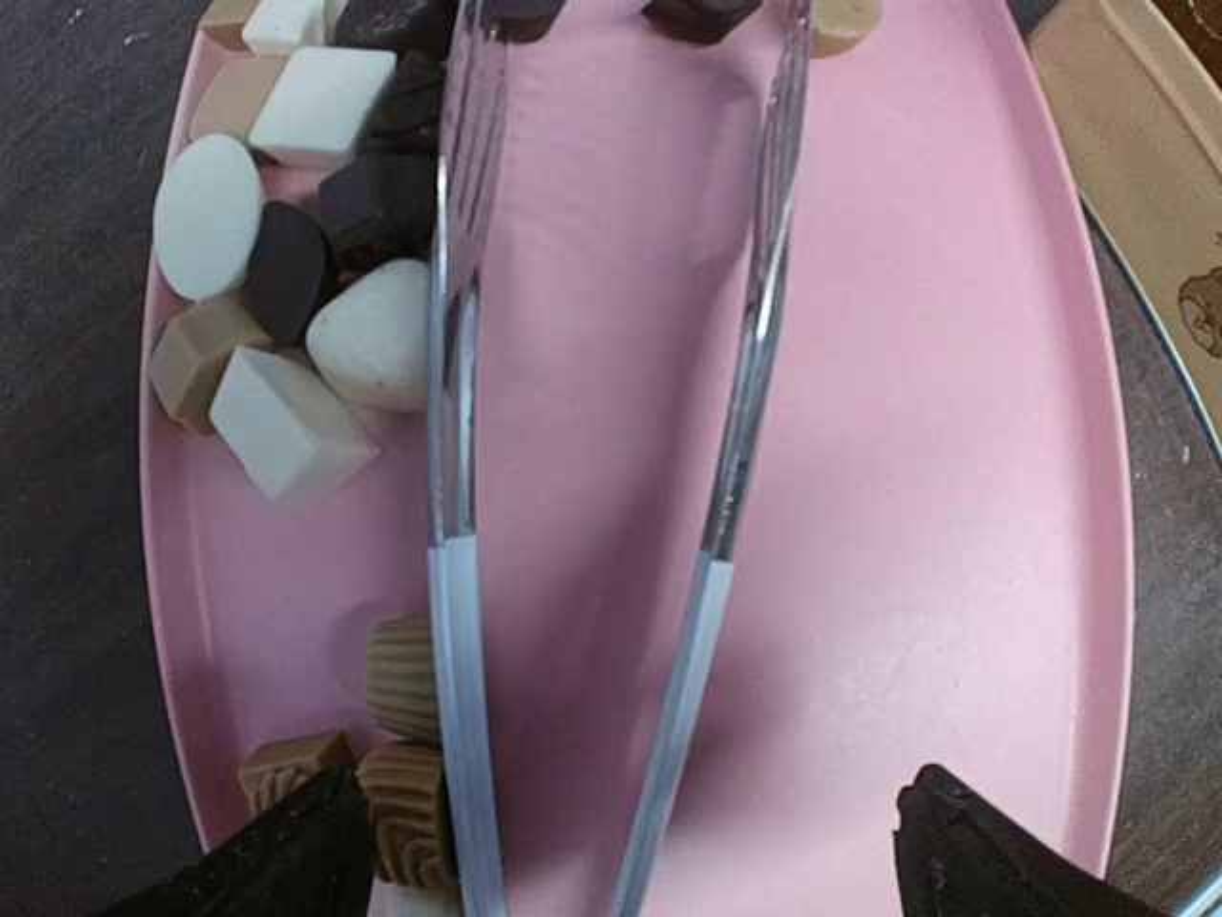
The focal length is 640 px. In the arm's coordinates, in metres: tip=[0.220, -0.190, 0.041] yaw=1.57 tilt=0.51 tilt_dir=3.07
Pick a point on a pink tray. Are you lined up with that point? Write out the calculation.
Pink tray: at (930, 606)
Spot straight below the gripper: (628, 746)
Offset right in the image: about 0.066 m
Offset up in the image: about 0.028 m
Image right, in the arm's axes = (cos(yaw), sin(yaw)) = (cos(1.57), sin(1.57)) = (0.001, 1.000)
Image up, in the arm's axes = (-sin(yaw), cos(yaw)) = (-1.000, 0.001)
Move = offset right * image right + offset up * image up = 0.066 * (0.001, 1.000) + 0.028 * (-1.000, 0.001) = (-0.028, 0.066) m
New position = tip + move = (0.220, -0.190) + (-0.028, 0.066) = (0.192, -0.124) m
Length of the move = sqrt((-0.028)^2 + 0.066^2) = 0.072 m
Lined up (within 0.02 m)? 0.072 >= 0.02, so no
